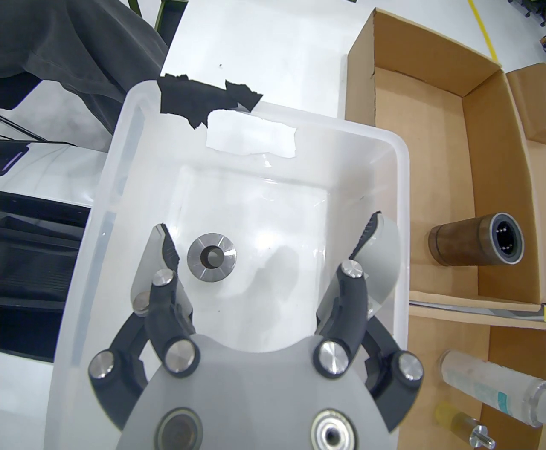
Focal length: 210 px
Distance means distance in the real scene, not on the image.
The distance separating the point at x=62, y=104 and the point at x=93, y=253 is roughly 43 inches.
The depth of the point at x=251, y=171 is 9 inches.
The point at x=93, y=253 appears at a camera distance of 4 inches.
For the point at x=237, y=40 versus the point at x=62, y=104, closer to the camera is the point at x=237, y=40.
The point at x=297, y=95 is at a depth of 10 inches.
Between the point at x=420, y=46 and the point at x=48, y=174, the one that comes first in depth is the point at x=420, y=46.
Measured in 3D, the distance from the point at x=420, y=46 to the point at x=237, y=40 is 10 inches.
